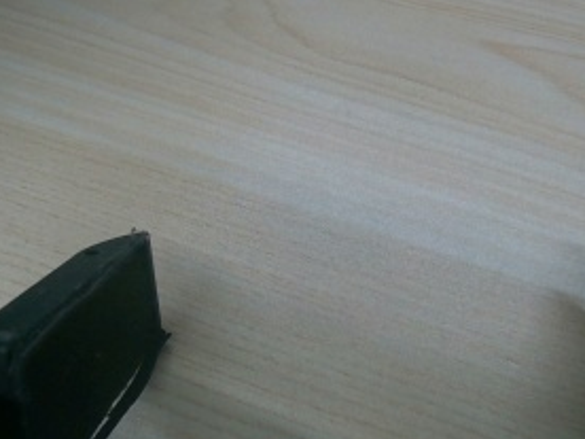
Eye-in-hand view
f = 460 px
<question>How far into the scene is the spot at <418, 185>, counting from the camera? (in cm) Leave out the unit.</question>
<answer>11.1</answer>
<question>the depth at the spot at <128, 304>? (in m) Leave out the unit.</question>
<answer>0.073</answer>
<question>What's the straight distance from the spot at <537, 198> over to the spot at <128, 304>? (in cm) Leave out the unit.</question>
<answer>9.2</answer>
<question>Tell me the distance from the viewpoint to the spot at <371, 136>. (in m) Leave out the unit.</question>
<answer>0.119</answer>
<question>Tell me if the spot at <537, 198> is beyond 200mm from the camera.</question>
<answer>no</answer>
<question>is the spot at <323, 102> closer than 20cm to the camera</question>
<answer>yes</answer>
